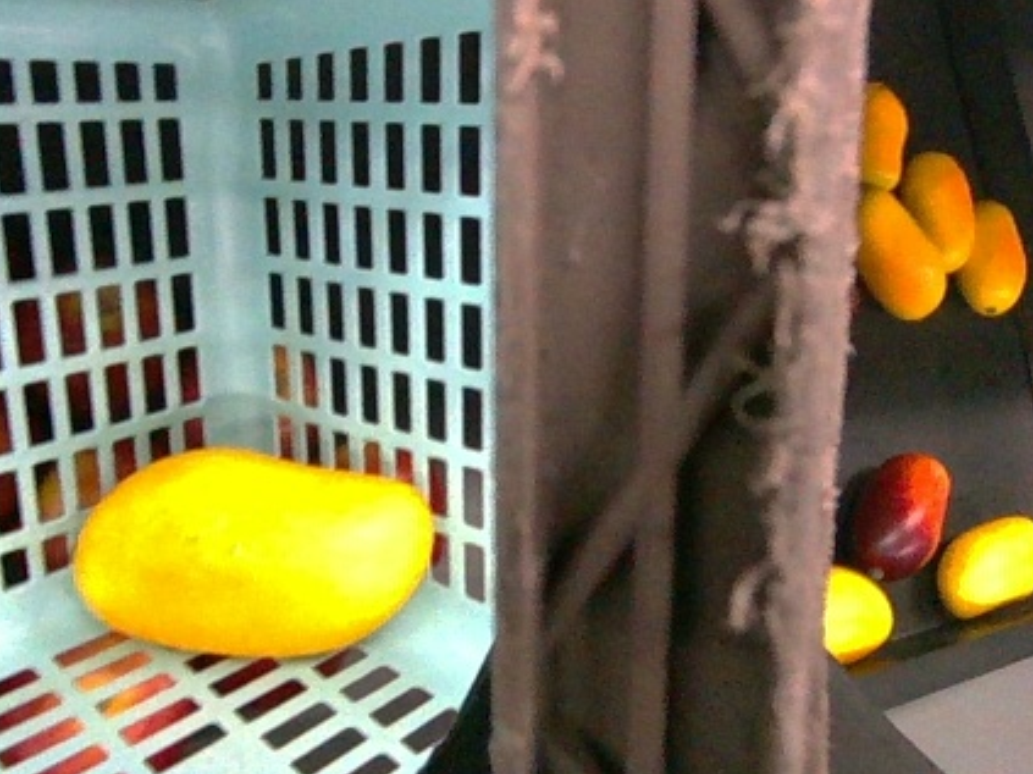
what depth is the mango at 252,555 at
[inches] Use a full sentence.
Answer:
The mango at 252,555 lies at roughly 11.4 in from the camera.
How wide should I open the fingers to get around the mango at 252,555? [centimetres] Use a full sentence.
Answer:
To fit around the mango at 252,555, the fingers should spread 6.2 cm.
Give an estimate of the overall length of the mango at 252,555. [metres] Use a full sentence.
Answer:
Physically, the mango at 252,555 is about 0.107 m in length.
